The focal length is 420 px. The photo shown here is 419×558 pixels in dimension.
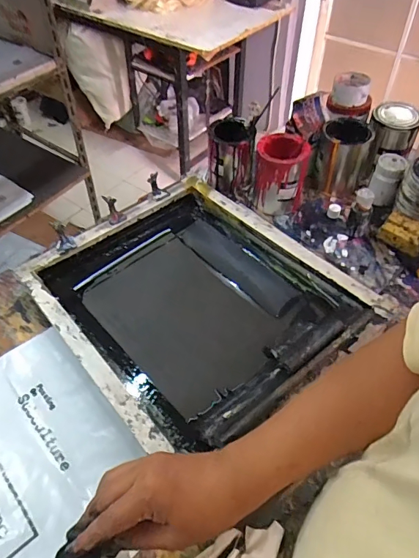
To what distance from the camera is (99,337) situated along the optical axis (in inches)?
29.88

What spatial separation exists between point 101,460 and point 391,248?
2.258 feet

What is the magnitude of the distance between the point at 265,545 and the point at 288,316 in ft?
1.13

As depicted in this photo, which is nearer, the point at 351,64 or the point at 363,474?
the point at 363,474

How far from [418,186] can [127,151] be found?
1.86 meters

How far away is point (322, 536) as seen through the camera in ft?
1.08

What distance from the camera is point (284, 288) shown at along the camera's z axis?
2.621 feet

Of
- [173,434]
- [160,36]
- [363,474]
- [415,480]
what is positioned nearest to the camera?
[415,480]

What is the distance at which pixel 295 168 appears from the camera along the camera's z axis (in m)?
0.86

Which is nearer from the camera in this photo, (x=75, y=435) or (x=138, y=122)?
(x=75, y=435)

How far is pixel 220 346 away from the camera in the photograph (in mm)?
726

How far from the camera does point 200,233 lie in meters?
0.93

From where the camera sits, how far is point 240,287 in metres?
0.81

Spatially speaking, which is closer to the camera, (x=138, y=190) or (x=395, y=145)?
(x=395, y=145)

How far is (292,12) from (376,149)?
149.1cm

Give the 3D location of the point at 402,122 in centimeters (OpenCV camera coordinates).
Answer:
(43.0, -34.8, 94.0)

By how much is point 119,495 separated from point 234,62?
7.557ft

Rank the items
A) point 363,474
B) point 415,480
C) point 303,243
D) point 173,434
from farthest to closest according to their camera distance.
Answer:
point 303,243
point 173,434
point 363,474
point 415,480

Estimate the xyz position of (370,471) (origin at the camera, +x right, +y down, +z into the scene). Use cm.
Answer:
(12.4, 14.8, 32.5)

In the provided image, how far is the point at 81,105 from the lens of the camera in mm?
2424

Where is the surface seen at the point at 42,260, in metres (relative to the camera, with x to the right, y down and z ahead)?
(-0.335, -0.038, 0.849)

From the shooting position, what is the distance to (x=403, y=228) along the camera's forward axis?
883mm

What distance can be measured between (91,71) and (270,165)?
5.977 ft
